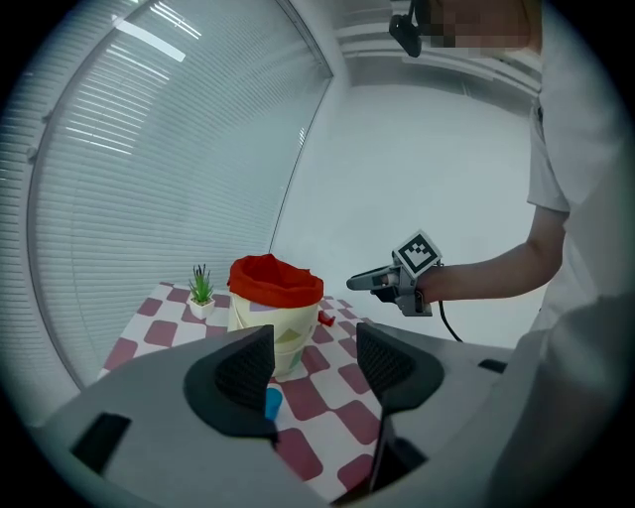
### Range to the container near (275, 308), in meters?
Somewhere near 0.21 m.

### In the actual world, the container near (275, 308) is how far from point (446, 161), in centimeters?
Around 99 cm.

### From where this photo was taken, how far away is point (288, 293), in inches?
9 in.

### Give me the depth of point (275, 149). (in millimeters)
Estimated at 706 mm.

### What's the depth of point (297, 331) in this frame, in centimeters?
24 cm or so.

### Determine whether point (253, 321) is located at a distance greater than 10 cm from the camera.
yes

